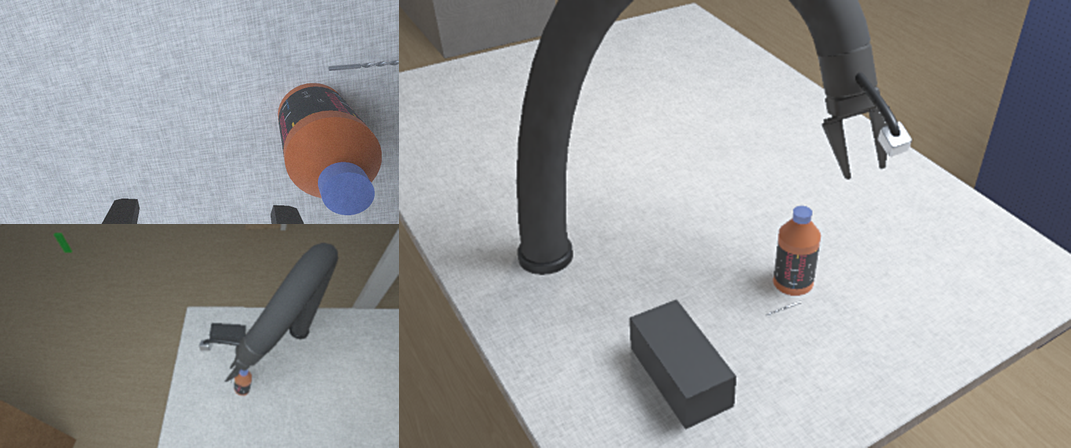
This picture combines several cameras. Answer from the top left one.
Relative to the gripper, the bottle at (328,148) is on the right.
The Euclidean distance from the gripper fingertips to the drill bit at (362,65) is 0.25 m.
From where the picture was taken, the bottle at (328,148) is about 0.21 m away.
